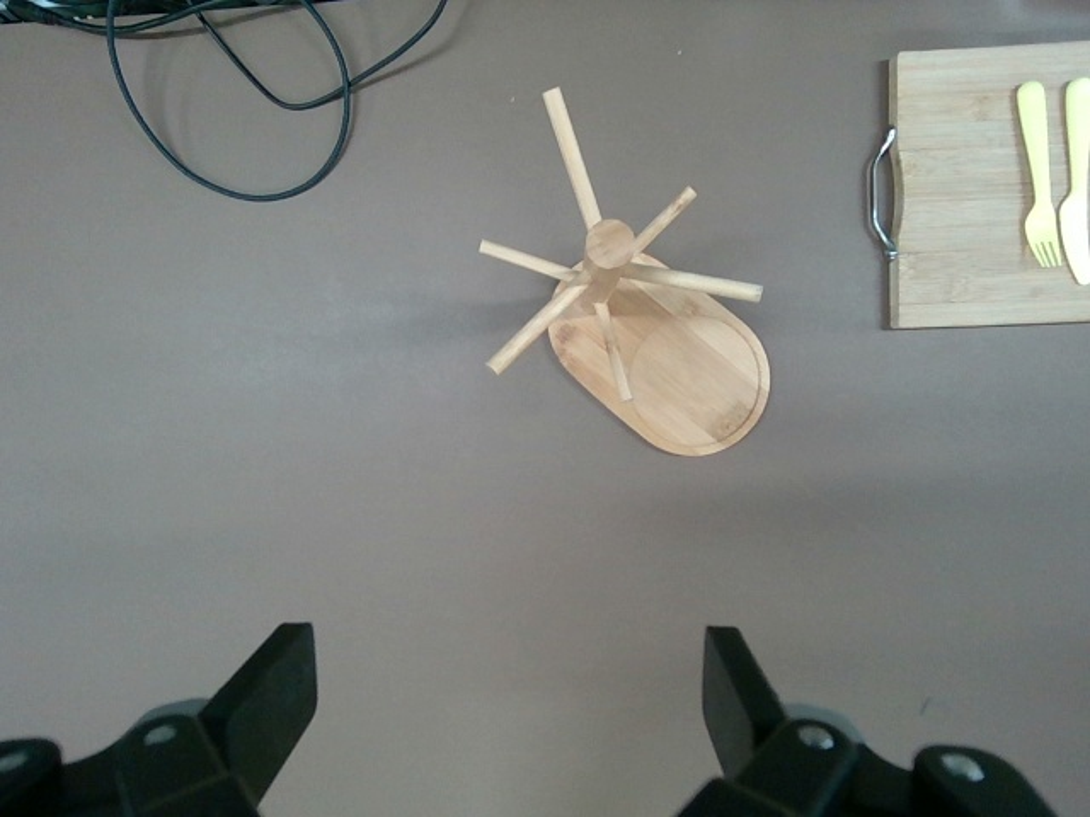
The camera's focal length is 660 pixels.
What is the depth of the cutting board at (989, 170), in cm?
56.9
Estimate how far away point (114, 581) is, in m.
0.643
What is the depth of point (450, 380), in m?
0.621
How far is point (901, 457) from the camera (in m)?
0.611
